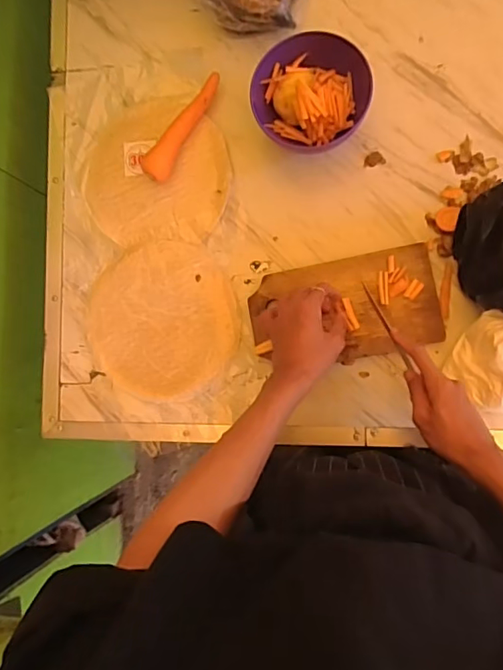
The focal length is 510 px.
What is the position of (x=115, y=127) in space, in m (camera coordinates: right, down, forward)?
(-0.201, -0.307, 0.748)

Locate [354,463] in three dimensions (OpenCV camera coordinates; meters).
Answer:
(0.116, 0.144, 0.569)

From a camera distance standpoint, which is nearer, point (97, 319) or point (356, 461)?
point (356, 461)

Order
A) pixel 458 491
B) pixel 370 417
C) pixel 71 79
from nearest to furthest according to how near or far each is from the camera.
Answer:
pixel 458 491 < pixel 370 417 < pixel 71 79

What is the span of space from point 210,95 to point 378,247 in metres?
0.32

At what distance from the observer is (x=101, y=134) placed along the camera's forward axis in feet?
2.46

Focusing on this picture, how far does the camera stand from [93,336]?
73.3cm

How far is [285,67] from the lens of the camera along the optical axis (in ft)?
2.20

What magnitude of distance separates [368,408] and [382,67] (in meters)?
0.47

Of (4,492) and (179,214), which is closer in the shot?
(179,214)

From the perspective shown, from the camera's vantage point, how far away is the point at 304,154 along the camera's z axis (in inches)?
27.79

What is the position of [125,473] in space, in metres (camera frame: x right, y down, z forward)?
(-0.321, 0.351, 1.285)

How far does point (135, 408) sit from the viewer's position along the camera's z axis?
2.350 ft

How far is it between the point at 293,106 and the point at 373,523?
0.52m

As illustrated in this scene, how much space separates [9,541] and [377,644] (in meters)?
0.73

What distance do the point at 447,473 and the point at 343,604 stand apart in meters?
0.30

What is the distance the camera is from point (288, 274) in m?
0.68

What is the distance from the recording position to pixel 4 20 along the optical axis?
31.18 inches

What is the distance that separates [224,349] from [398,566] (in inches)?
16.42

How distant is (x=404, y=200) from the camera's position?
684 millimetres

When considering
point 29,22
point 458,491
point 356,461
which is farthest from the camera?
point 29,22

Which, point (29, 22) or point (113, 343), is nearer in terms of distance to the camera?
point (113, 343)

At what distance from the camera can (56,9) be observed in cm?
78.2
